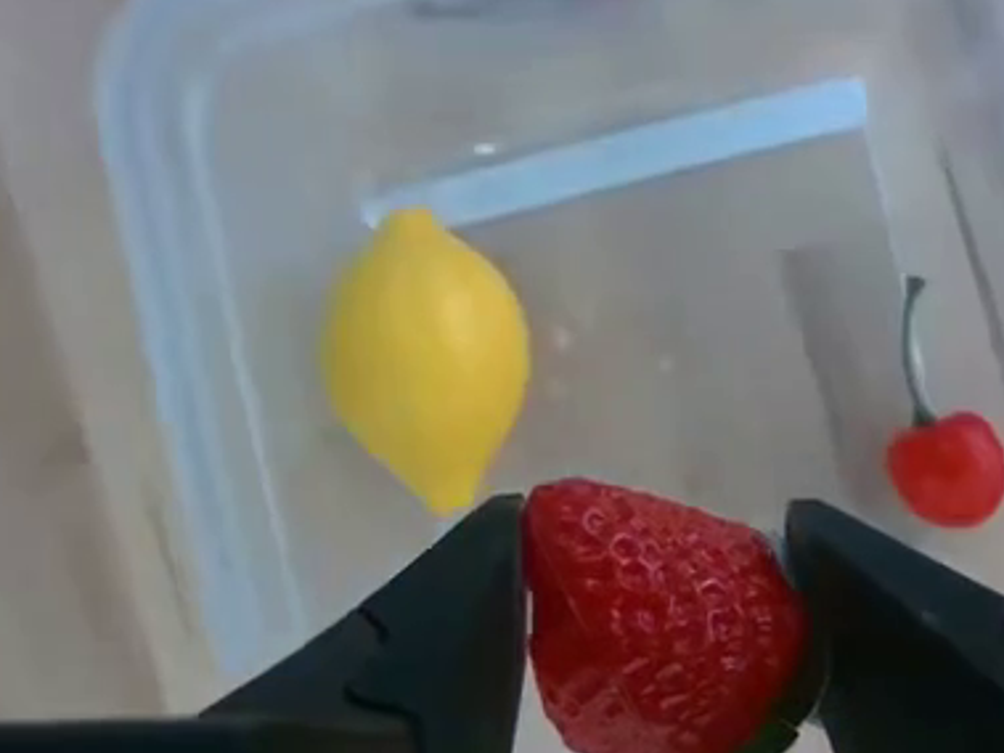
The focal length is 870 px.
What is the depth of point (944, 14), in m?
0.199
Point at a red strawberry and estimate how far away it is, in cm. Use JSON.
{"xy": [668, 627], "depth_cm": 8.9}
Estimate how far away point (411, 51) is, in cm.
20.5
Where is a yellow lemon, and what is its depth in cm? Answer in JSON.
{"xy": [422, 335], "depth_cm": 16.6}
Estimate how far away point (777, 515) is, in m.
0.205
